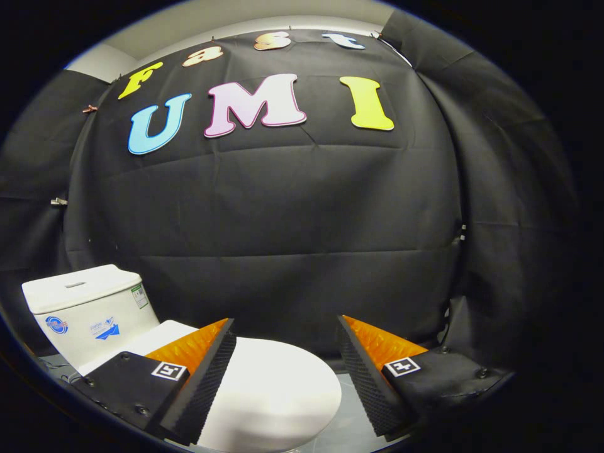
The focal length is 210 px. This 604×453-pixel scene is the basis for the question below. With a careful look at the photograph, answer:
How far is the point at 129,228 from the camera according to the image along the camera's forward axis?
60.1 centimetres

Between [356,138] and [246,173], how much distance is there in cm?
38.1

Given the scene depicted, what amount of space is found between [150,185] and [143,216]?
0.138 meters

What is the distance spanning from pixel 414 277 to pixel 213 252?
68.8cm

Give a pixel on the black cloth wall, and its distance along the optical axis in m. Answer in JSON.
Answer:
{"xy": [280, 239], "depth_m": 0.617}

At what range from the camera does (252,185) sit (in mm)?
613

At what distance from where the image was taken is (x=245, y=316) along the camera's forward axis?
61.9 cm

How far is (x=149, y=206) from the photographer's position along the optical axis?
0.605 metres

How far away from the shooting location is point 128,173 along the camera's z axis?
0.597m

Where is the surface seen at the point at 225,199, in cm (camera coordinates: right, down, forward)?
(-23.8, -10.1, 61.3)

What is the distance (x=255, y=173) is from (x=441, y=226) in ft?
2.175

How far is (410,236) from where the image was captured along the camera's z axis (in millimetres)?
617

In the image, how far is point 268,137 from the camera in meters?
0.608

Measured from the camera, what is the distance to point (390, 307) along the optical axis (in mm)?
630

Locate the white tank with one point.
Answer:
[89,311]

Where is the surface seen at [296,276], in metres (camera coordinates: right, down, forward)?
(-0.015, 0.176, 0.618)

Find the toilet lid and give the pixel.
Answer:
(271,384)
